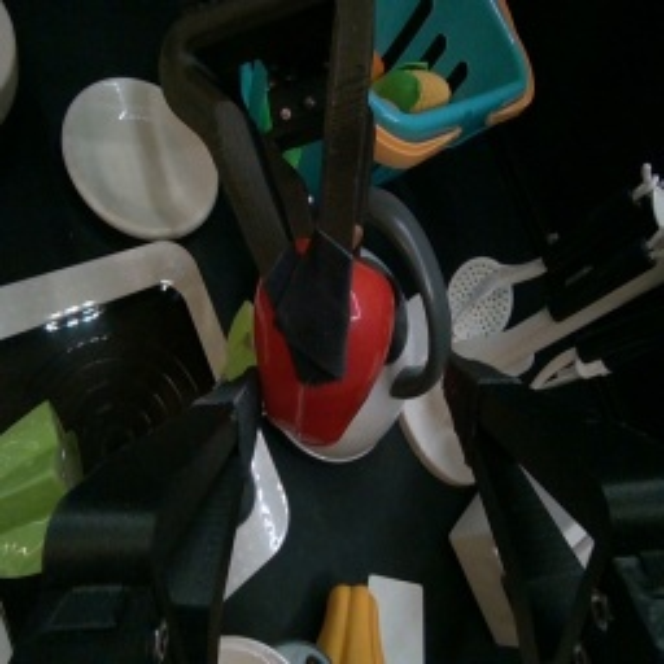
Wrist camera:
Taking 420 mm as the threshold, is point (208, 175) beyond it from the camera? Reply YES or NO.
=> NO
